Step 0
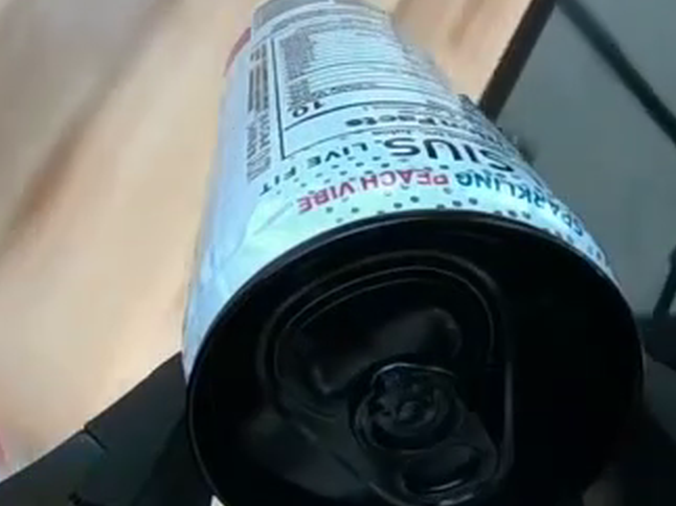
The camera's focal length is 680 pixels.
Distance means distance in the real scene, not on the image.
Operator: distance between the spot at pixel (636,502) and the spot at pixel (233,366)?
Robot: About 4.3 cm.
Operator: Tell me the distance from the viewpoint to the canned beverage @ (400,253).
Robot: Maybe 7.6 cm.
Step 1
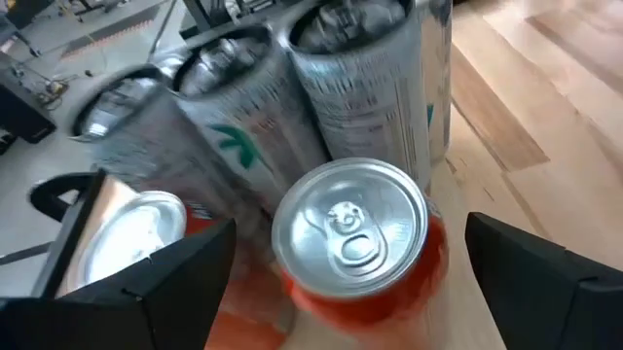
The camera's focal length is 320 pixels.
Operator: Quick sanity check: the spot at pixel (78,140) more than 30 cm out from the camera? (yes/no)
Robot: no
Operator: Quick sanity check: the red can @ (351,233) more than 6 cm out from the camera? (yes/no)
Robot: yes
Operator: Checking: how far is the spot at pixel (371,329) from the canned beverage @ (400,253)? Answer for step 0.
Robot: About 1.1 cm apart.
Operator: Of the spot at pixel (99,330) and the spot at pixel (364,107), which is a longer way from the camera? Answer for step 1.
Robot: I'd go with the spot at pixel (364,107).
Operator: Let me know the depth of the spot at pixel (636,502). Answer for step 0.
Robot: Its depth is about 6.2 cm.
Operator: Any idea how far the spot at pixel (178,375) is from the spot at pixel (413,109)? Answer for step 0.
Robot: 4.8 cm or so.
